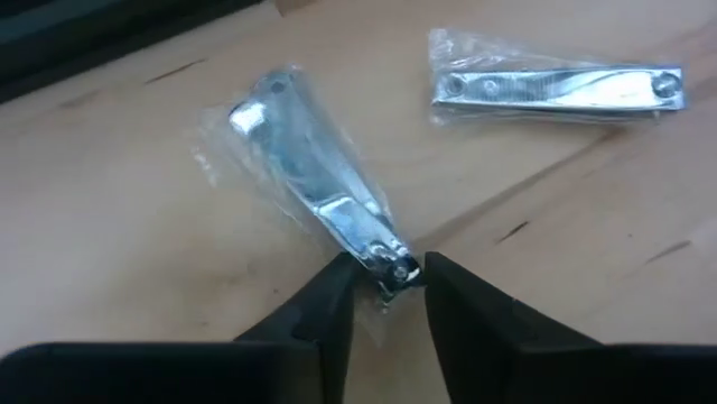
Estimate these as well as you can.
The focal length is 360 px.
Query: What's the 3D distance the spot at pixel (557, 236) to the spot at pixel (551, 305) (m)?
Result: Best guess: 0.022 meters.
Query: Tell me if the spot at pixel (552, 166) is beyond 0.06 meters from the camera. (yes/no)
Result: yes
Query: How far does the camera sit from the spot at pixel (551, 305) (m)?
Result: It's about 0.114 meters away.
Query: The spot at pixel (186, 172) is how far from the camera (m)?
Result: The spot at pixel (186, 172) sits about 0.109 meters away.
